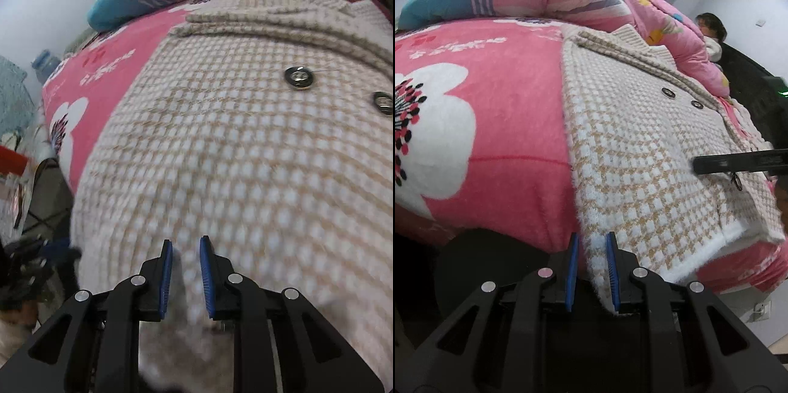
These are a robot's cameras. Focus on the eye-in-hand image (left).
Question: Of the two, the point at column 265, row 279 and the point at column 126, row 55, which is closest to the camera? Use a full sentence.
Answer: When the point at column 265, row 279 and the point at column 126, row 55 are compared by distance to the camera, the closer is the point at column 265, row 279.

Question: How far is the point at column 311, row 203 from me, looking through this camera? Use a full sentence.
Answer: In camera coordinates, the point at column 311, row 203 has a depth of 9.4 cm.

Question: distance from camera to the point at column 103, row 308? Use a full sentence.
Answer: The point at column 103, row 308 has a depth from the camera of 6.0 cm.

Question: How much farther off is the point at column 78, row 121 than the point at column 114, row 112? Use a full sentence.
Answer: The point at column 78, row 121 is more remote from the camera than the point at column 114, row 112 by 4.8 cm.

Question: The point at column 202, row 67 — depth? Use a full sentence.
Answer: In camera coordinates, the point at column 202, row 67 has a depth of 17.2 cm.

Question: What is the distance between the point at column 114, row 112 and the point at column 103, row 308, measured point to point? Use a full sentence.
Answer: The actual distance between the point at column 114, row 112 and the point at column 103, row 308 is close to 23.0 cm.

